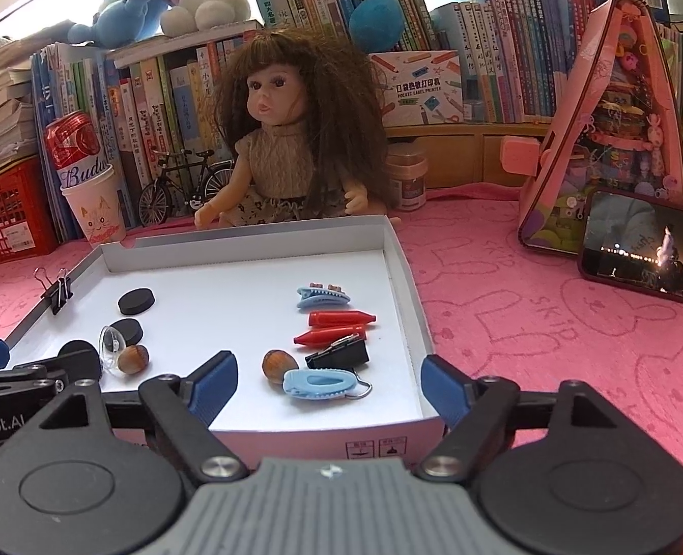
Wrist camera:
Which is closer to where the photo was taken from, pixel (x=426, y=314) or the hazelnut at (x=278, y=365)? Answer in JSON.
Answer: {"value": "hazelnut at (x=278, y=365)"}
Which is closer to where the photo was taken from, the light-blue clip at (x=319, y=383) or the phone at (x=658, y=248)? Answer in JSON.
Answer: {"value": "light-blue clip"}
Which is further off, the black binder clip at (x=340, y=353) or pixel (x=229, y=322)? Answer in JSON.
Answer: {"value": "pixel (x=229, y=322)"}
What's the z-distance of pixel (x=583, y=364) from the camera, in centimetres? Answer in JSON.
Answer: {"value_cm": 20.2}
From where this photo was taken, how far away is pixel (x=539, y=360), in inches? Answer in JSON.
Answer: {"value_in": 8.4}
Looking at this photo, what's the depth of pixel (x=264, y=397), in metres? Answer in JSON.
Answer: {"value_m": 0.209}
